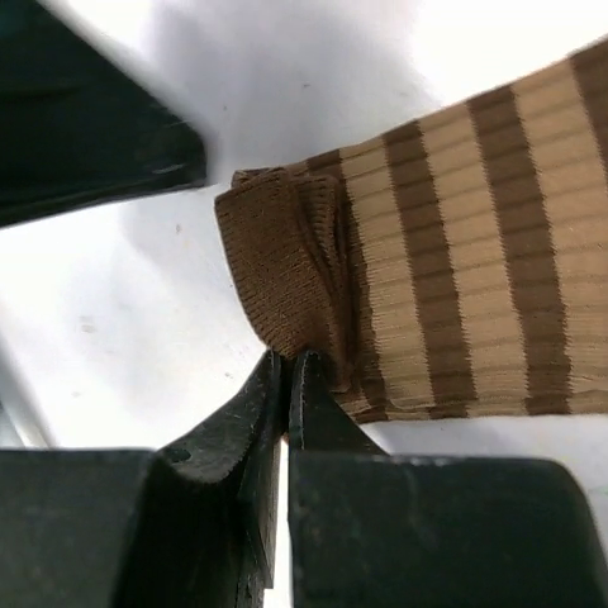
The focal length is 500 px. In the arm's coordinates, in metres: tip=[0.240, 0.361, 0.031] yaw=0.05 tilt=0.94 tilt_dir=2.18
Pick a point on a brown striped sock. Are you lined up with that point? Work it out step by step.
Brown striped sock: at (522, 231)
Where the gripper would land, going straight down: (321, 354)
Error right in the image ≈ 0.060 m
Error up in the image ≈ 0.039 m
Image right, in the arm's axes = (cos(yaw), sin(yaw)) = (cos(0.05), sin(0.05)) = (0.999, 0.050)
Image up, in the arm's axes = (-sin(yaw), cos(yaw)) = (-0.050, 0.999)
Move = error right * image right + error up * image up = 0.060 * (0.999, 0.050) + 0.039 * (-0.050, 0.999) = (0.058, 0.042) m
Goal = tip + move = (0.240, 0.361) + (0.058, 0.042) = (0.298, 0.403) m
Distance to move = sqrt(0.058^2 + 0.042^2) = 0.072 m
Lined up (within 0.02 m)? 0.072 >= 0.02, so no
